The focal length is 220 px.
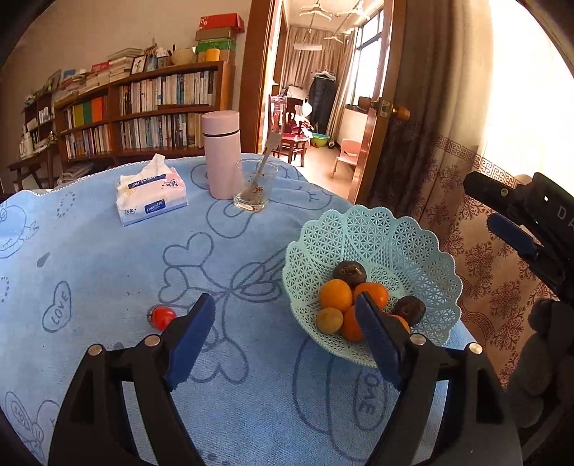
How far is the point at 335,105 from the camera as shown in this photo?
383.3 cm

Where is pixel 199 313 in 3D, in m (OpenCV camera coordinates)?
(-0.039, 0.036, 0.092)

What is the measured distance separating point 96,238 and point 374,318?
39.0 cm

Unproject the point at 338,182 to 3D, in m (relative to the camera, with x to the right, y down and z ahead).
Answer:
(0.670, -0.671, 2.643)

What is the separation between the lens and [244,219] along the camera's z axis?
0.354m

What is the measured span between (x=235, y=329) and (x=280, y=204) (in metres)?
0.254

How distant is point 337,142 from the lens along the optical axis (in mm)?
4178

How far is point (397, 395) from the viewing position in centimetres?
16.0

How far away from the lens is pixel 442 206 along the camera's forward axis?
0.718m

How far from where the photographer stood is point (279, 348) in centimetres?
20.2

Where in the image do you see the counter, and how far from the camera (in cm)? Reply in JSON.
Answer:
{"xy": [107, 258], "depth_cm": 24.2}

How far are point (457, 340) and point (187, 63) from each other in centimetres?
147.4

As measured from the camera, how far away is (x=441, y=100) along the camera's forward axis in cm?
59.6

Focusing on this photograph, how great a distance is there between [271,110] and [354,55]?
2.501 metres

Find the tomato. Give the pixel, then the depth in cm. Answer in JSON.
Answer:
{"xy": [162, 317], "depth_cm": 18.6}

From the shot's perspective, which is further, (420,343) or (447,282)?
(447,282)

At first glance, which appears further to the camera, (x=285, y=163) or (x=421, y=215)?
(x=421, y=215)

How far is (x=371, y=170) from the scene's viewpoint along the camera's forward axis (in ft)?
2.266

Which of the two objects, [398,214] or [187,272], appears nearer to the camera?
[187,272]
